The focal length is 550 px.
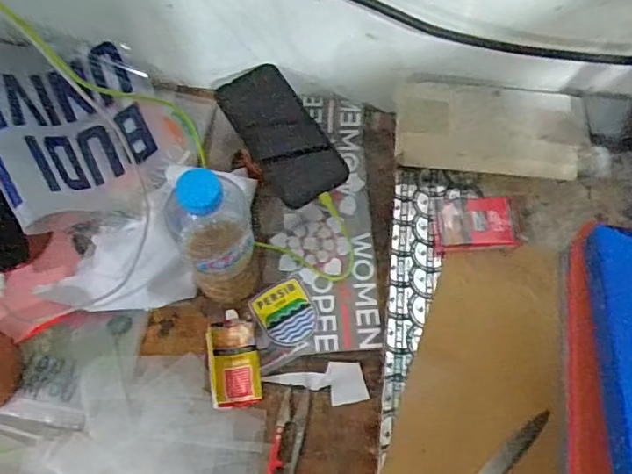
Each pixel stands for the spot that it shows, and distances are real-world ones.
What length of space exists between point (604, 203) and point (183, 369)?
48.2cm

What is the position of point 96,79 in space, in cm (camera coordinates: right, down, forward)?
(-26.5, -19.0, 66.9)

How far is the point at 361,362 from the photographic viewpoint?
1.893ft

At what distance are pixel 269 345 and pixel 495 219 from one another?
265 millimetres

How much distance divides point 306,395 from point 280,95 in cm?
33.5

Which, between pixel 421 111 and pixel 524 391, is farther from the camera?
pixel 421 111

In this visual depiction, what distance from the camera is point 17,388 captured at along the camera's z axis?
0.57m

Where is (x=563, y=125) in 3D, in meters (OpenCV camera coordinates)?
(0.262, -0.118, 0.587)

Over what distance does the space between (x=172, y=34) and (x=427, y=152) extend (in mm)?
320

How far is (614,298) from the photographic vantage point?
371 mm

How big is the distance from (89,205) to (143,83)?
0.17m

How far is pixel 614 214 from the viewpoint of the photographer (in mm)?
594

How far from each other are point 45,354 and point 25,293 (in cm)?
7.2

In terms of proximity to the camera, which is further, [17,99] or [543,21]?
[17,99]

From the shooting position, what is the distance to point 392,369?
52.6cm

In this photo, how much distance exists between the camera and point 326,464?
53.6 centimetres

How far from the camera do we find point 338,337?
58.8 centimetres

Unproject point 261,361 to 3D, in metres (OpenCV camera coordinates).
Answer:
(-0.056, 0.127, 0.566)

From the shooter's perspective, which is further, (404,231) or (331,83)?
(331,83)

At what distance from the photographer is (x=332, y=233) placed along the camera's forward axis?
0.63 metres

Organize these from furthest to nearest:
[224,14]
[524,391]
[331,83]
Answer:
1. [331,83]
2. [224,14]
3. [524,391]

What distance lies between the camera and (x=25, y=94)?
2.011 feet

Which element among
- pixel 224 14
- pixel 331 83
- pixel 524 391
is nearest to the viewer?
pixel 524 391
